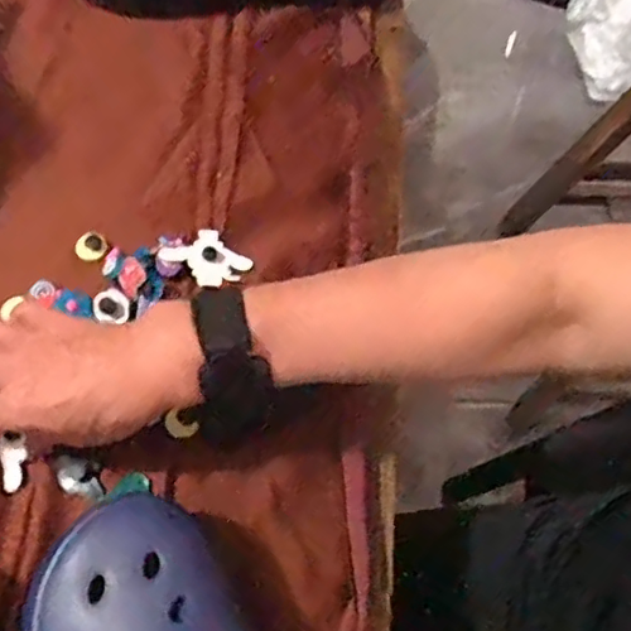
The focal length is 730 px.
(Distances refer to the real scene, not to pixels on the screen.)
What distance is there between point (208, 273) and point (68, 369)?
13.5cm

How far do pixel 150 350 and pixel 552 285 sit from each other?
194 millimetres

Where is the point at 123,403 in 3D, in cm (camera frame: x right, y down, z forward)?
(-9.8, 4.5, 36.3)

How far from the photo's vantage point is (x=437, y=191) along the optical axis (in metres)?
1.248

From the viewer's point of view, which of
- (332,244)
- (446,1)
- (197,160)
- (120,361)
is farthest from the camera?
(446,1)

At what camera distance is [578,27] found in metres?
1.178

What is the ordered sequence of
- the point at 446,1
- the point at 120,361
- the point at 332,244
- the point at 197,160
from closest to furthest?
the point at 120,361, the point at 332,244, the point at 197,160, the point at 446,1

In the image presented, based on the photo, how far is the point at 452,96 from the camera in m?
1.193

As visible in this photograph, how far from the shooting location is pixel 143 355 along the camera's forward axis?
0.362 metres

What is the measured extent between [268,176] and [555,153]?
81.1 cm

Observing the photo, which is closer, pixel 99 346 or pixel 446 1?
pixel 99 346

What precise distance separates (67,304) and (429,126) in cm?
87.6

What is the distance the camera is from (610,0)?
1.118m

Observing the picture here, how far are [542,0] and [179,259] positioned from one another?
3.339 feet

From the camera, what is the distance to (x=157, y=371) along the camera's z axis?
359 mm

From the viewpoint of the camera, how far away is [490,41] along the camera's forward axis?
1.449 metres

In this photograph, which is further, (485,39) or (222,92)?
(485,39)

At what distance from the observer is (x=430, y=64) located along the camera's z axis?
1.156 meters

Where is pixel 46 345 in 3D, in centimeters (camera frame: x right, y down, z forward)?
(-14.5, 1.7, 38.7)

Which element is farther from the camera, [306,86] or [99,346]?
[306,86]

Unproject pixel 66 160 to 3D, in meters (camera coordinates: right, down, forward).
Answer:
(-0.182, -0.110, 0.542)

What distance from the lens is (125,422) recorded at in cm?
37.0

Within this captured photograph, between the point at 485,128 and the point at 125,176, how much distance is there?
2.670 feet
